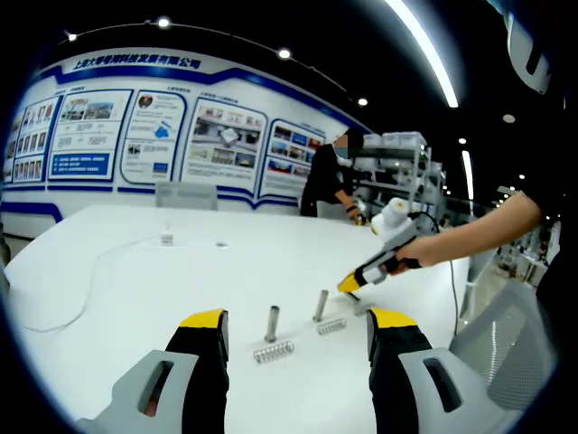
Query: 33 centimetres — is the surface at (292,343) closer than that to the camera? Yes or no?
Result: yes
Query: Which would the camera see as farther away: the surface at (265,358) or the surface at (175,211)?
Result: surface at (175,211)
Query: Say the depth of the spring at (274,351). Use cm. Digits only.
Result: 21
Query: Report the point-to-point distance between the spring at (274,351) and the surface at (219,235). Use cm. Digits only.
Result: 51
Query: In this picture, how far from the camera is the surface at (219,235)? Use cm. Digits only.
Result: 64
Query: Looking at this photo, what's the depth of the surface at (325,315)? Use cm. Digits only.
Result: 31
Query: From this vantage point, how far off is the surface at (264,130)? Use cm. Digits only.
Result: 225
